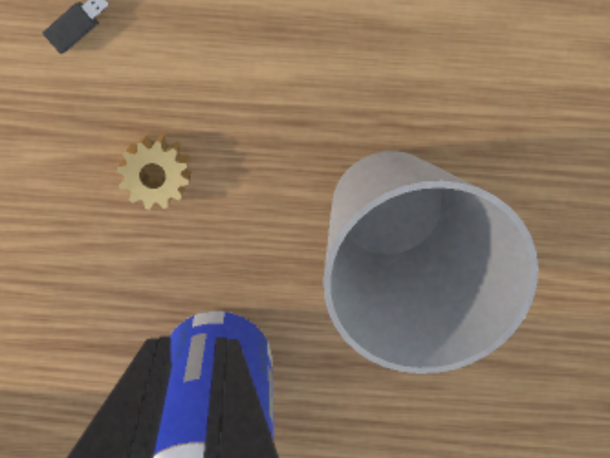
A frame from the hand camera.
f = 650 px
Per the wrist feed, pointing the jaws at the plug at x=76, y=22 needs a move up.
Per the wrist feed, pointing the jaws at the can at x=182, y=435 needs a move down.
Relative to my fingers, the can at x=182, y=435 is on my left.
The separation between the fingertips and the gear at x=145, y=182 measures 9.8 in.
Measured left/right from the fingertips, the plug at x=76, y=22 sits 3.2 in left.
